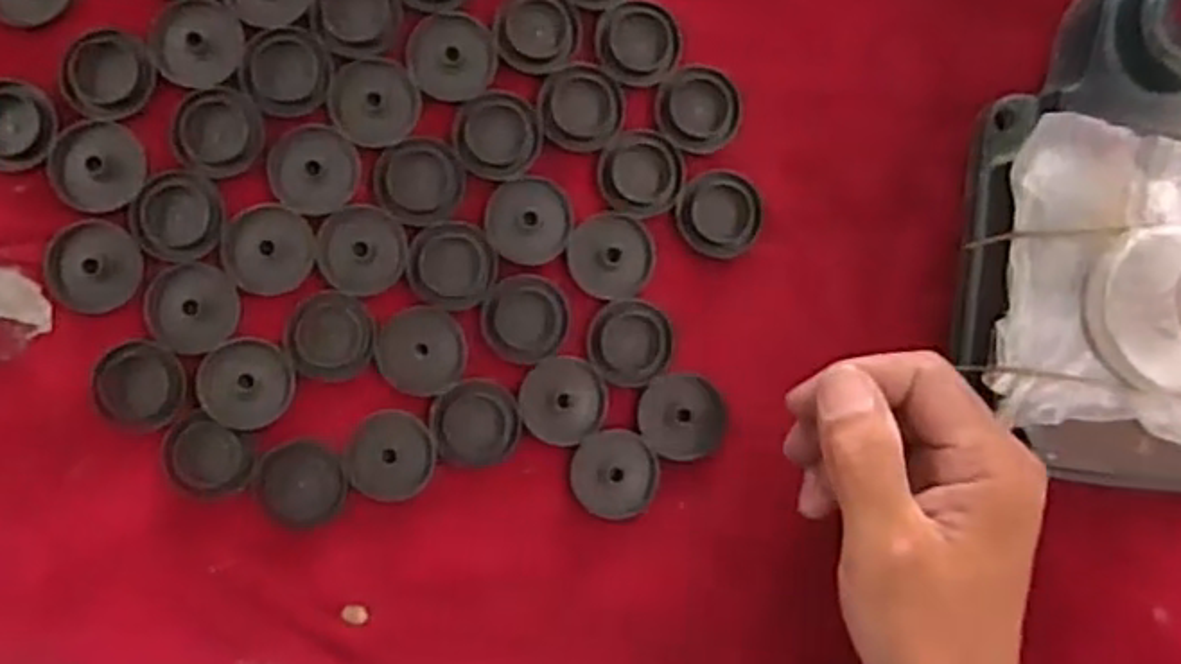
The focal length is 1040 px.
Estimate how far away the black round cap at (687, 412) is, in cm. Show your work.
Edge pixels: (636, 417), (727, 417)
Real size ~ 3.5 cm
Apparent size = 727 - 636 = 91 px
Depth = focal length * real size / apparent size = 1040 * 3.5 / 91 = 40.0 cm
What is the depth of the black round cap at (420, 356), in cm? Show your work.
Edge pixels: (373, 351), (467, 351)
Real size ~ 3.5 cm
Apparent size = 467 - 373 = 94 px
Depth = focal length * real size / apparent size = 1040 * 3.5 / 94 = 38.7 cm
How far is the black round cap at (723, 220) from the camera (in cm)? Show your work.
Edge pixels: (719, 169), (719, 260)
Real size ~ 3.5 cm
Apparent size = 260 - 169 = 91 px
Depth = focal length * real size / apparent size = 1040 * 3.5 / 91 = 40.0 cm
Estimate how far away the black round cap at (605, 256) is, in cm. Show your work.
Edge pixels: (565, 256), (655, 256)
Real size ~ 3.4 cm
Apparent size = 655 - 565 = 90 px
Depth = focal length * real size / apparent size = 1040 * 3.4 / 90 = 39.3 cm
